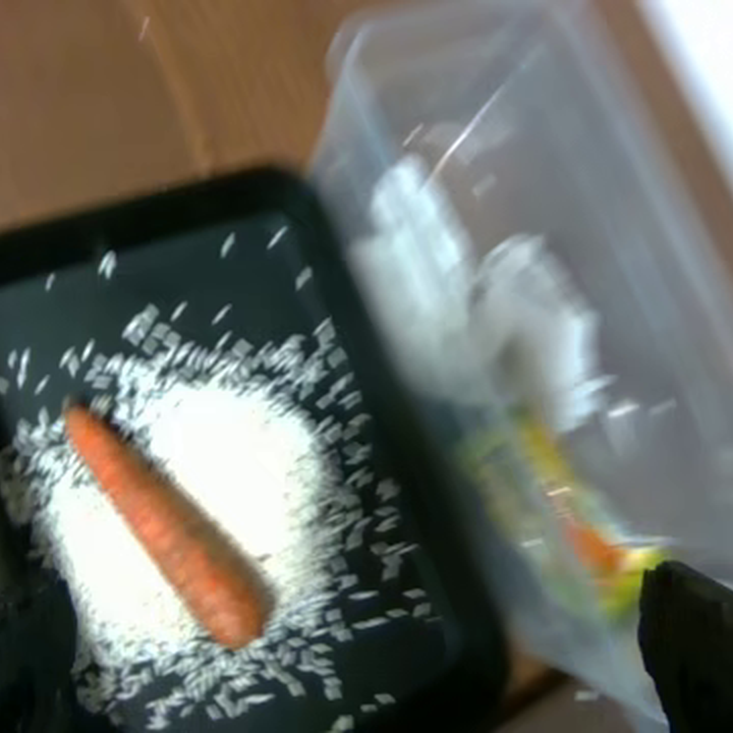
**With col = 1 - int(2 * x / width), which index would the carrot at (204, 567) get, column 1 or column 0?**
column 1

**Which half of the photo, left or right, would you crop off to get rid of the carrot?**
left

